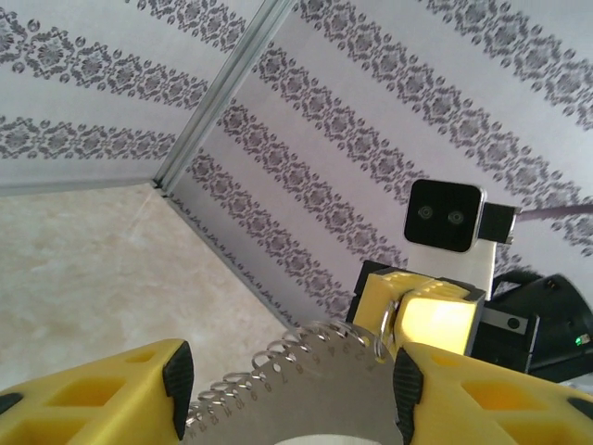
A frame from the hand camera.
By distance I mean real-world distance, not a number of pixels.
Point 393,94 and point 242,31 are 311 millimetres apart.
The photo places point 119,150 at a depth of 680 millimetres.
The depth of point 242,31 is 692 millimetres.
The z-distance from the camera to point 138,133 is 684 millimetres.
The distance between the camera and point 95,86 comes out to 540 millimetres.
